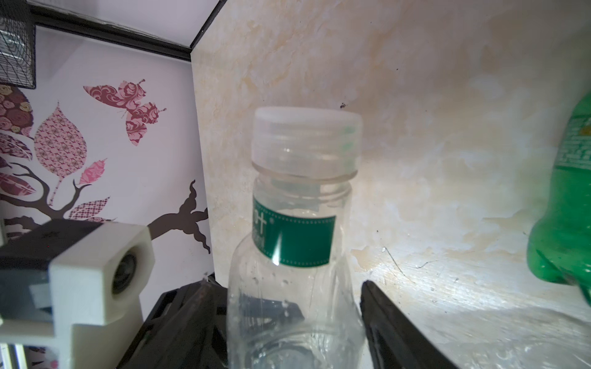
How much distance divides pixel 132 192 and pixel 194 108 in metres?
0.32

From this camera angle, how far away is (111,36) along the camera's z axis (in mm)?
566

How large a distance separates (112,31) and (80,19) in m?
0.06

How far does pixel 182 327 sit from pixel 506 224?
0.25 meters

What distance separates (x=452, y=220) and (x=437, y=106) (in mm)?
106

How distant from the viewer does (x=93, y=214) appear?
55.2 centimetres

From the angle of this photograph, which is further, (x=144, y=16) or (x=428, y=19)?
(x=144, y=16)

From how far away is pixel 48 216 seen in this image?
1.634ft

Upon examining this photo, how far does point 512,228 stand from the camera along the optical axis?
17.3cm

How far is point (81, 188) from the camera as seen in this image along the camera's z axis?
0.54m

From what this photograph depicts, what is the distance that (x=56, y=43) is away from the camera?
51.2cm

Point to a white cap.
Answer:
(307, 137)

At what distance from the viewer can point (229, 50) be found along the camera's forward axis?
1.582ft

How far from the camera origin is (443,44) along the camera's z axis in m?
0.19

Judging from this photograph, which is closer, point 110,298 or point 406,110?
point 110,298

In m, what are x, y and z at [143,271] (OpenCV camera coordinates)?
(-0.074, 0.047, 0.108)

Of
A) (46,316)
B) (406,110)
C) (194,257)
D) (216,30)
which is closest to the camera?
(46,316)

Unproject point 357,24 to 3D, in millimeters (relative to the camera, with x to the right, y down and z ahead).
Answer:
(86, -173, 253)
